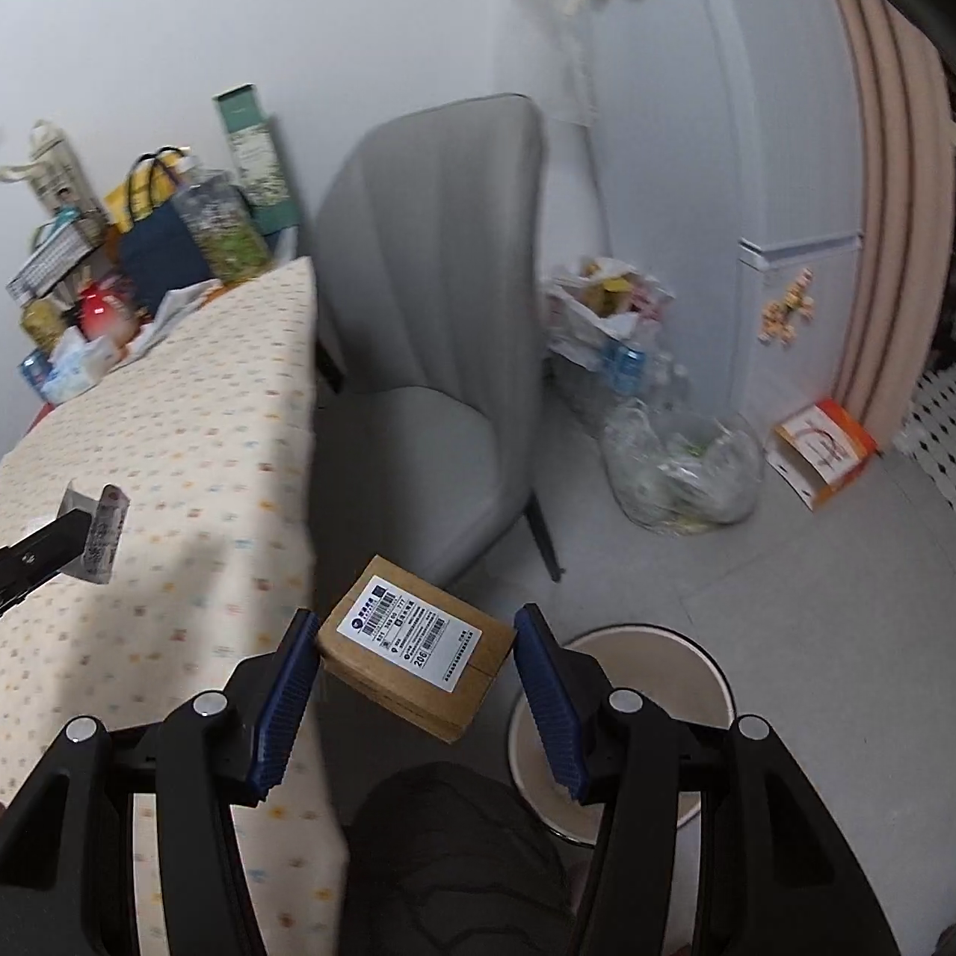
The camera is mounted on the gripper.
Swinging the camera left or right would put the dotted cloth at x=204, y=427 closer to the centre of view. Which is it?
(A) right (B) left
(B)
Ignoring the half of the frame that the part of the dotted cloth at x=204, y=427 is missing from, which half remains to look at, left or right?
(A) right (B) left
(B)
